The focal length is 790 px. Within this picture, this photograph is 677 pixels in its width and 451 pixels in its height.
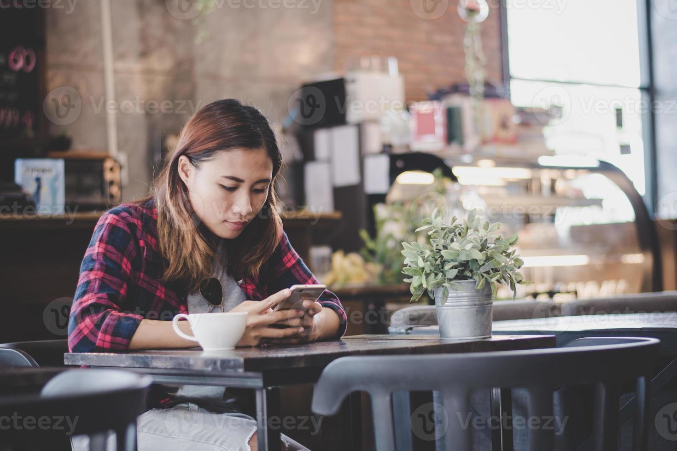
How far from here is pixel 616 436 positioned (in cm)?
126

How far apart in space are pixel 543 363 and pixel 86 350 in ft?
3.32

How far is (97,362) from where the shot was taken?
160cm

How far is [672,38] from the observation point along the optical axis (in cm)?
861

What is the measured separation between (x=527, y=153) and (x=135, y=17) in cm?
314

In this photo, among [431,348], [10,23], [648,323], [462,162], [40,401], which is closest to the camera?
[40,401]

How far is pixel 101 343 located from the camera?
1.66 m

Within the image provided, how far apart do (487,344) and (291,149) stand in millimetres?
4425

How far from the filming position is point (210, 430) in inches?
62.6

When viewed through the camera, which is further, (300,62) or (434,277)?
(300,62)

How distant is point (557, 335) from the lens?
212 cm

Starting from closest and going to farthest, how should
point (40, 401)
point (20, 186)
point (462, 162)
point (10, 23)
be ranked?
point (40, 401) → point (20, 186) → point (10, 23) → point (462, 162)

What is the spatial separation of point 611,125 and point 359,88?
3.72 metres

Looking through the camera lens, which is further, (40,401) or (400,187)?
(400,187)

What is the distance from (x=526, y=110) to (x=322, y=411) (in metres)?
5.90

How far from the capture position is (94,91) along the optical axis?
17.6 feet

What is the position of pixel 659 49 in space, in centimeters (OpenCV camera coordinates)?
(356, -195, 871)

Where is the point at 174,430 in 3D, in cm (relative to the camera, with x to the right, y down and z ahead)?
(-34, 43, 163)

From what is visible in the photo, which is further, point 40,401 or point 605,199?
point 605,199

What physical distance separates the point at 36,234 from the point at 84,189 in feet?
4.11

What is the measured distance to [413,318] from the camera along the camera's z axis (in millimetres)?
2551

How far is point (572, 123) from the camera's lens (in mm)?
7781

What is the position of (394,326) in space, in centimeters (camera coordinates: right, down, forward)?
(17, 31, 242)
